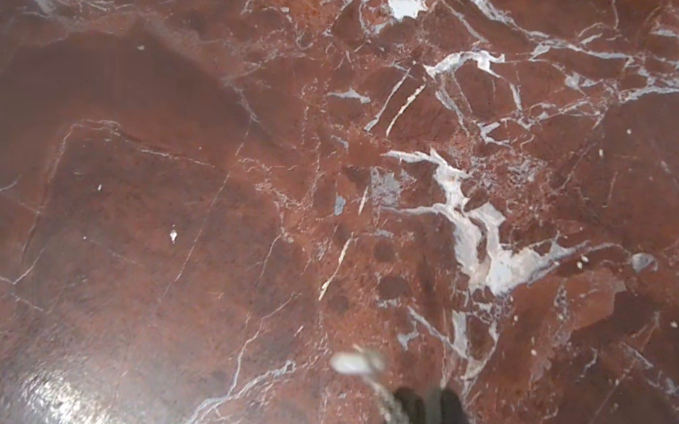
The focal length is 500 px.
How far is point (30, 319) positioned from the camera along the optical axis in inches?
10.22

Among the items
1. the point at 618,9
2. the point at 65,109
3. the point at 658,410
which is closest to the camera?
the point at 658,410

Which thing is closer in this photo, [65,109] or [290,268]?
[290,268]

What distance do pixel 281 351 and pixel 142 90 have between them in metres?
0.142

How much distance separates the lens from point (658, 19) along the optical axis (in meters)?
0.237

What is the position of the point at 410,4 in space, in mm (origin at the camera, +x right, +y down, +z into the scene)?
(39, -106, 260)

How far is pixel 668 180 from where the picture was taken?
0.223m

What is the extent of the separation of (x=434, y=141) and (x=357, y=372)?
104 millimetres

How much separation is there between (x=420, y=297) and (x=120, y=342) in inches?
5.23

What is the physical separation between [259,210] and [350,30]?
99 mm

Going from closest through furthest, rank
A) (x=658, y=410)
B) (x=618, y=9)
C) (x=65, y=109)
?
(x=658, y=410) < (x=618, y=9) < (x=65, y=109)

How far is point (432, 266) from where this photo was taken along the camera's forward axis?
23.4 cm

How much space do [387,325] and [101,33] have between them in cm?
20.8

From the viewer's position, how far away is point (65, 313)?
0.258 metres

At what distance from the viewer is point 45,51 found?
0.287m

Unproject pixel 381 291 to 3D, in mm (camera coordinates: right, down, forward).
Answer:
(21, 32, 236)

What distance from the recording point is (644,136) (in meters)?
0.228

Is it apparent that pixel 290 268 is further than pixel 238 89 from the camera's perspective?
No

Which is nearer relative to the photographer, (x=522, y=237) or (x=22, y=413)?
(x=522, y=237)

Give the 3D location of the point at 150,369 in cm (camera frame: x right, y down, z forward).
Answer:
(-7.8, 6.0, 24.7)

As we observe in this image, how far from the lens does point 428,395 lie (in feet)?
0.740

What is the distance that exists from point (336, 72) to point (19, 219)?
0.162 meters

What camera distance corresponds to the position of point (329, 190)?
24.9 cm
